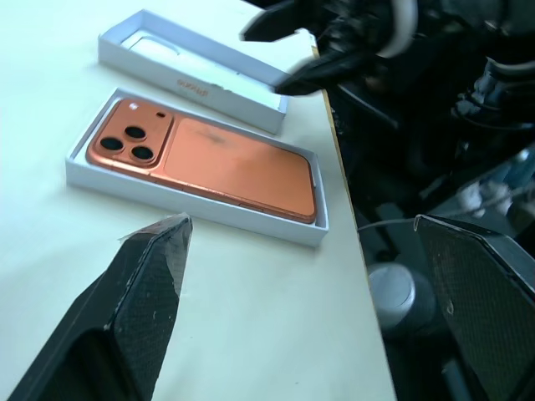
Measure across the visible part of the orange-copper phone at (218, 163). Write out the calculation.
Physical size ≈ 16.0 cm
Edges: (100, 127), (313, 193)
Size in pixels = √((313 − 100)² + (193 − 127)²) = 223 px
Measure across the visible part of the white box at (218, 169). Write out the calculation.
Physical size ≈ 17.7 cm
Edges: (83, 133), (324, 197)
Size in pixels = √((324 − 83)² + (197 − 133)²) = 249 px
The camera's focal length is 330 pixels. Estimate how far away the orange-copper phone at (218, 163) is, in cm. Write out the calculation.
Depth = focal length × physical size / size in pixels = 330 × 16.0 / 223 = 23.7 cm
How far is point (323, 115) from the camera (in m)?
0.421
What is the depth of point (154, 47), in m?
0.347
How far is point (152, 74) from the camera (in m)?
0.305
